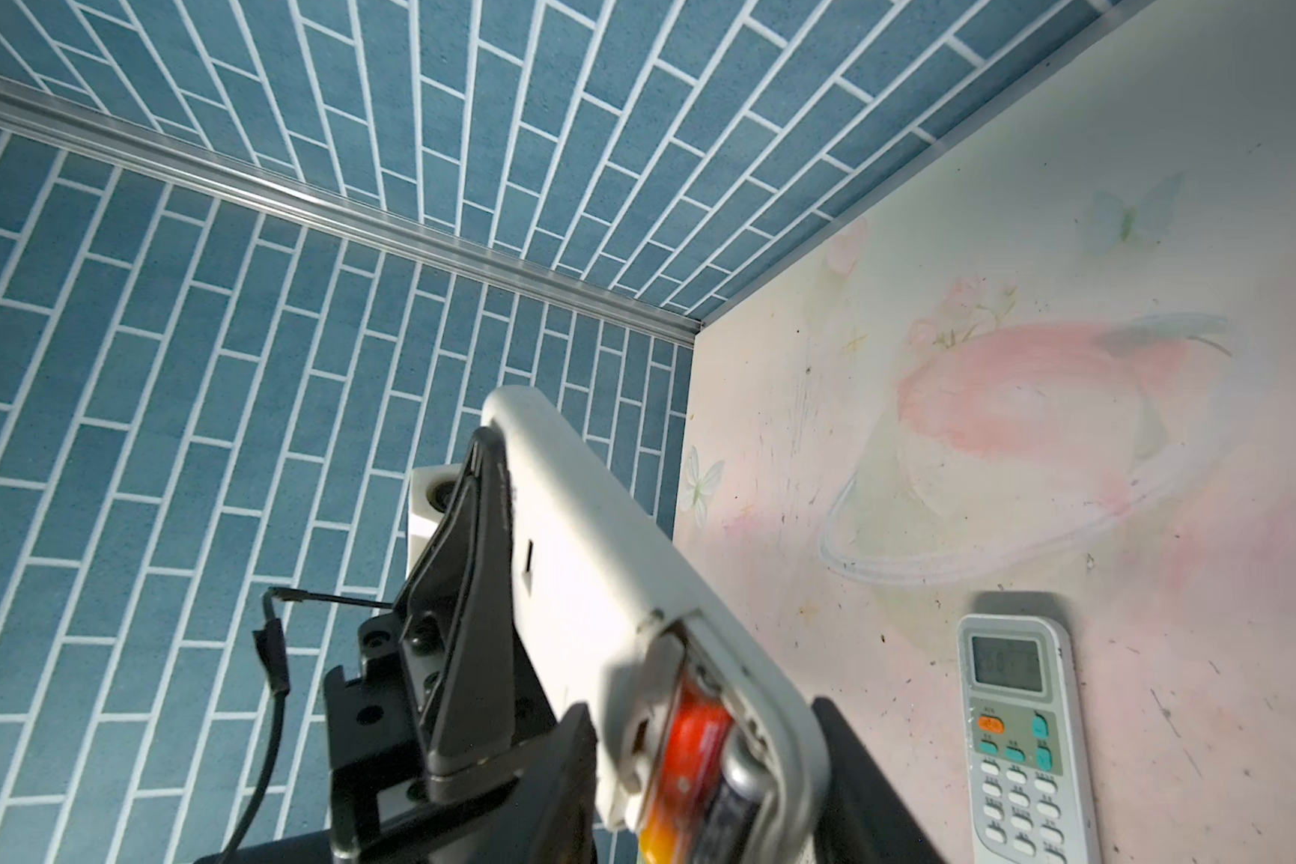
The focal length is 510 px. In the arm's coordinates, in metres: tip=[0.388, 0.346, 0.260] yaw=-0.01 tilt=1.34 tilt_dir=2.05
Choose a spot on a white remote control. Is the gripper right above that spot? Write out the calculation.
White remote control: pixel (1032, 799)
Spot straight below the gripper: (687, 726)
Offset right in the picture ≈ -0.090 m (measured parallel to the ground, though from here the point appears right of the landing spot)
Offset up in the picture ≈ -0.017 m
Picture right, in the arm's axes = (cos(yaw), sin(yaw)) = (cos(-0.01), sin(-0.01)) = (1.000, -0.010)
Picture up, in the arm's axes = (-sin(yaw), cos(yaw)) = (0.010, 1.000)
Move = offset right × picture right + offset up × picture up = -0.090 × (1.000, -0.010) + (-0.017) × (0.010, 1.000) = (-0.090, -0.016) m
New position = tip + move = (0.388, 0.346) + (-0.090, -0.016) = (0.298, 0.330) m
Distance to move = √((-0.090)² + (-0.016)²) = 0.091 m
Lined up (within 0.02 m)? 0.091 ≥ 0.02, so no
